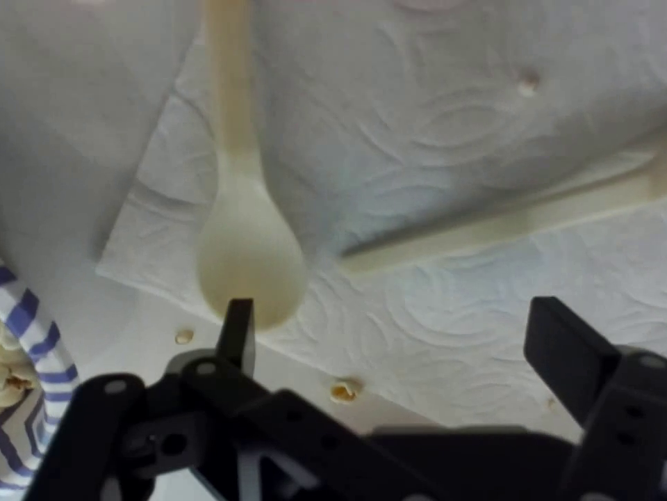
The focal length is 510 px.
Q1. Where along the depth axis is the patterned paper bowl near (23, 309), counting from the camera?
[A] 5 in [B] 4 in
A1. A

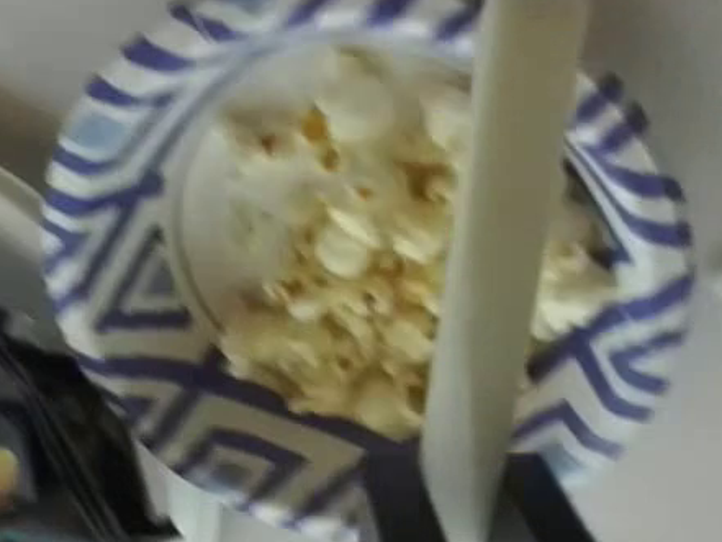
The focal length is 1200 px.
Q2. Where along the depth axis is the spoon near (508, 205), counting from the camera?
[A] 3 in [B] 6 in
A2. B

